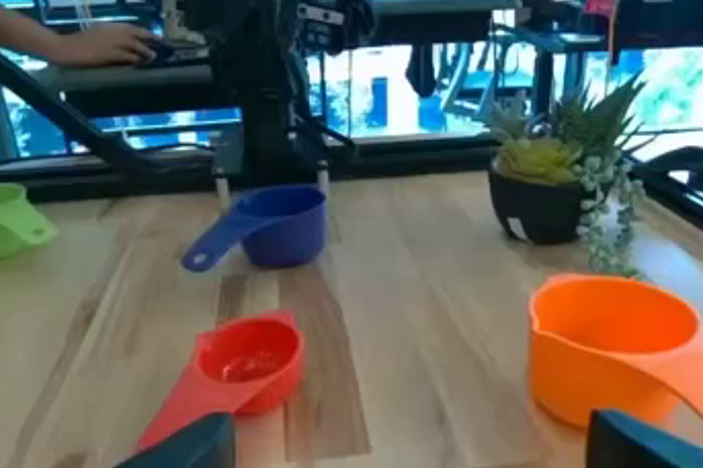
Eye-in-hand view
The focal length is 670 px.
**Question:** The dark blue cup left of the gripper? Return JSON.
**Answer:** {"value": true}

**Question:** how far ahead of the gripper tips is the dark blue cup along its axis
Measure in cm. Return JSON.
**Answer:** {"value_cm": 40.2}

